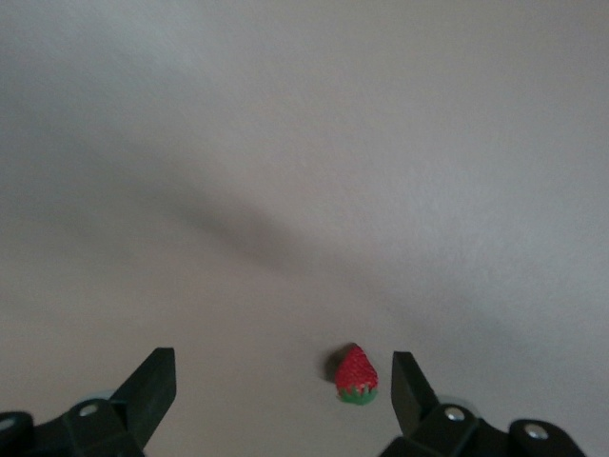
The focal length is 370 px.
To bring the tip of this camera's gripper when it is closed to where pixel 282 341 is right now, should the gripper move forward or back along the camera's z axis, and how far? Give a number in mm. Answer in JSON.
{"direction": "forward", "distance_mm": 103}

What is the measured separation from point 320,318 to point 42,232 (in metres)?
0.197

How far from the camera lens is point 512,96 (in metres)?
0.240

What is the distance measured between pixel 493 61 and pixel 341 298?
186 millimetres

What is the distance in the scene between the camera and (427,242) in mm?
258

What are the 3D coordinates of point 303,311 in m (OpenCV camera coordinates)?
(-0.003, 0.057, 0.264)

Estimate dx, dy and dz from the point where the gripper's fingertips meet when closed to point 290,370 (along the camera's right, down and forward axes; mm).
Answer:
(-2, 40, 108)

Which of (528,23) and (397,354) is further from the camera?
(528,23)

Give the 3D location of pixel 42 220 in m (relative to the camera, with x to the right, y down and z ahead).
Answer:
(-0.175, -0.008, 0.242)

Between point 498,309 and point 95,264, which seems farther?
point 498,309

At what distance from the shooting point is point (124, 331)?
0.260 m

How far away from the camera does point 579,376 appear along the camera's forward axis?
0.287 metres

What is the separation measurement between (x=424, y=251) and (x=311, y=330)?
3.88 inches

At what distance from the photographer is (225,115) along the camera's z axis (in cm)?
23.4

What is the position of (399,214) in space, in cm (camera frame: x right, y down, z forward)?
(6.3, -1.2, 25.3)

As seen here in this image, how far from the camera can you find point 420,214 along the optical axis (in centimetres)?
25.3

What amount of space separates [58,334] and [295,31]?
260mm

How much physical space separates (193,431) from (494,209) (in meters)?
0.275

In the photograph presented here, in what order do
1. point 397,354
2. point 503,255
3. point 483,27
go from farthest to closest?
point 503,255 → point 483,27 → point 397,354

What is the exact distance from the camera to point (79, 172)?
23.7 cm

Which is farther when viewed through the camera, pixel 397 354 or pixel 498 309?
pixel 498 309

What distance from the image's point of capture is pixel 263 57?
22.8 centimetres

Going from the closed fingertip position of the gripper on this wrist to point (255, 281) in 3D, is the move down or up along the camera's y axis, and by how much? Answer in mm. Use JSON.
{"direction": "up", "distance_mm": 28}

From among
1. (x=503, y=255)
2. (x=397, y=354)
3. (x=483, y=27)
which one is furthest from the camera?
(x=503, y=255)

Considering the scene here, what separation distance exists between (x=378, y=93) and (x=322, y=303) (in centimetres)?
14.6

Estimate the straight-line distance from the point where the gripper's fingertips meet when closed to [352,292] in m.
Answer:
0.109

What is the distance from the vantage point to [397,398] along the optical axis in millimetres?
141
